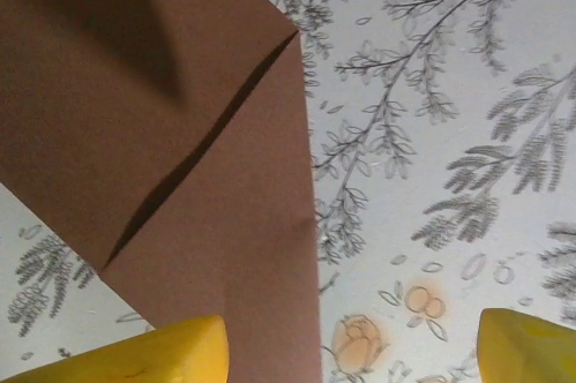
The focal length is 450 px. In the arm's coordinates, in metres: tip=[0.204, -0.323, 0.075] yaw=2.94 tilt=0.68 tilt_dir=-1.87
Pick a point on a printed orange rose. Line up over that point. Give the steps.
Printed orange rose: pixel (357, 347)
Going straight down, the gripper lands at: (338, 311)
Gap right in the image: about 0.007 m
Gap up in the image: about -0.012 m
Image right, in the arm's axes = (cos(yaw), sin(yaw)) = (cos(2.94), sin(2.94)) = (-0.980, 0.200)
Image up, in the arm's axes = (-sin(yaw), cos(yaw)) = (-0.200, -0.980)
Move = gap right * image right + gap up * image up = 0.007 * (-0.980, 0.200) + (-0.012) * (-0.200, -0.980) = (-0.004, 0.013) m
Goal = tip + move = (0.204, -0.323) + (-0.004, 0.013) = (0.200, -0.310) m
Distance to move = sqrt((-0.004)^2 + 0.013^2) = 0.014 m
Lined up to begin with (within 0.02 m)? 0.014 < 0.02, so yes
